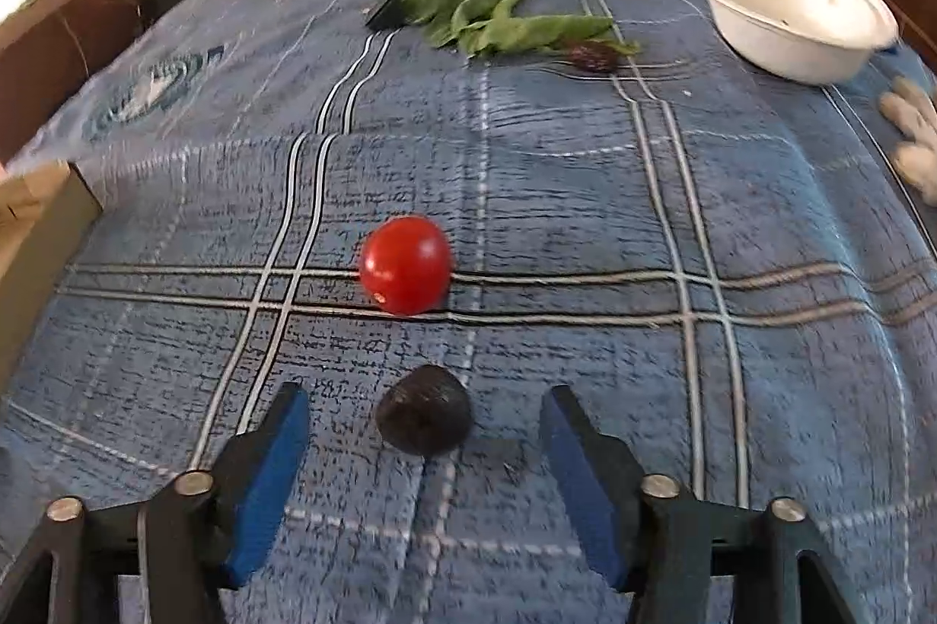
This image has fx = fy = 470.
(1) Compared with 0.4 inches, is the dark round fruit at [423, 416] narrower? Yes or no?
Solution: no
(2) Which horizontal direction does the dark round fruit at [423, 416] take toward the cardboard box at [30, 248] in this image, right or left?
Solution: left
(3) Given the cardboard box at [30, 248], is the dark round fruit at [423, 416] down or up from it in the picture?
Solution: down
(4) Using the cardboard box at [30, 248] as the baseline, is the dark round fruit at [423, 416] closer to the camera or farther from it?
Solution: closer
